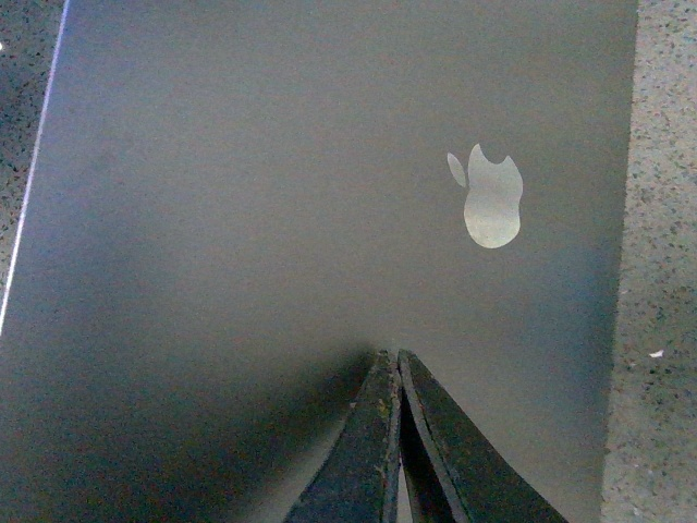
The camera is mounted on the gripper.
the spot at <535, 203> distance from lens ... 15.7 centimeters.
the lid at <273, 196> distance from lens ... 9.0 centimeters.
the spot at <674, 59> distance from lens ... 22.0 centimeters.
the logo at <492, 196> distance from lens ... 13.6 centimeters.
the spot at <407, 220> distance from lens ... 11.2 centimeters.
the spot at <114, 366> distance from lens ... 7.2 centimeters.
